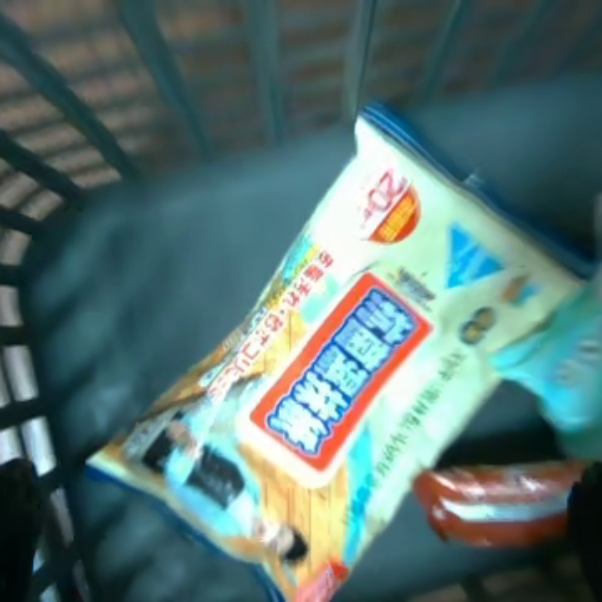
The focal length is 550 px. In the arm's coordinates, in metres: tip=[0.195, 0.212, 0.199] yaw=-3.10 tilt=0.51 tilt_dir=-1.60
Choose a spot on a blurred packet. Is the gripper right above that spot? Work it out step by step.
Blurred packet: pixel (341, 358)
Going straight down, the gripper lands at: (287, 397)
Gap right in the image ≈ 0.024 m
Gap up in the image ≈ 0.017 m
Image right, in the arm's axes = (cos(yaw), sin(yaw)) = (cos(-3.10), sin(-3.10)) = (-0.999, -0.042)
Image up, in the arm's axes = (-sin(yaw), cos(yaw)) = (0.042, -0.999)
Move = gap right × image right + gap up × image up = 0.024 × (-0.999, -0.042) + 0.017 × (0.042, -0.999) = (-0.023, -0.018) m
Target = tip + move = (0.195, 0.212) + (-0.023, -0.018) = (0.172, 0.194) m
Length of the move = √((-0.023)² + (-0.018)²) = 0.029 m
Lined up (within 0.02 m)? 0.029 ≥ 0.02, so no
